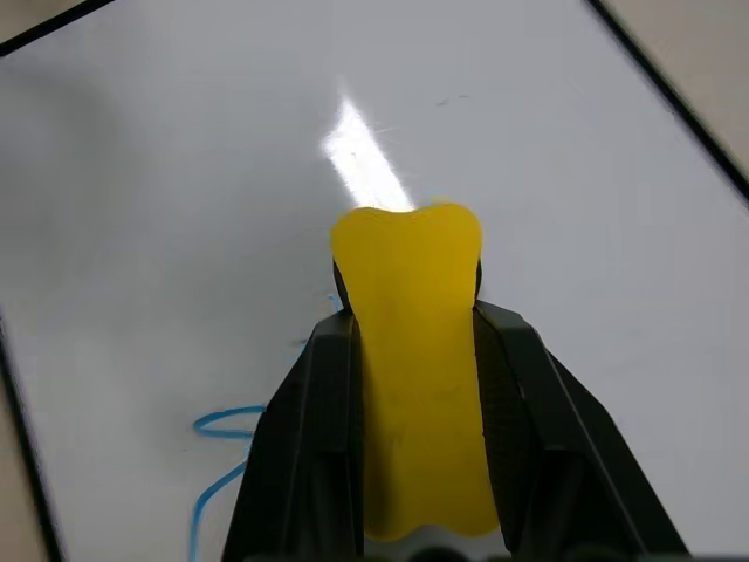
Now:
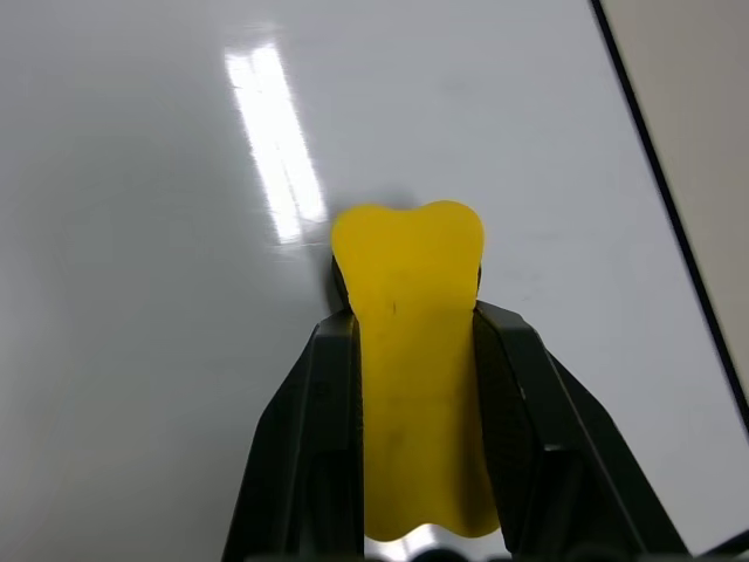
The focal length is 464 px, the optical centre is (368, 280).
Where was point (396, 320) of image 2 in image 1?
moved
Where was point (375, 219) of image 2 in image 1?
moved
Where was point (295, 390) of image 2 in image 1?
on the gripper
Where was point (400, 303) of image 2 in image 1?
moved
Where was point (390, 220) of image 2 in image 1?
moved
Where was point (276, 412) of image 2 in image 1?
on the gripper
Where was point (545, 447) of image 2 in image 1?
on the gripper
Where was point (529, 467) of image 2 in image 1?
on the gripper
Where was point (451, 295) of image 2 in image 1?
moved
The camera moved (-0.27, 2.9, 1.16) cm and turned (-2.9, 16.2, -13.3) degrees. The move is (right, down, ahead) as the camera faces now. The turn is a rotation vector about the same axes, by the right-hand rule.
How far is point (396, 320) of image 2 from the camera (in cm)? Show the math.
Match in image 1: it moved, so can't triangulate
Depth by eye: about 9.1 cm
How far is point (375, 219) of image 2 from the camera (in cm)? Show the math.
Match in image 1: it moved, so can't triangulate
Depth by eye: about 9.8 cm
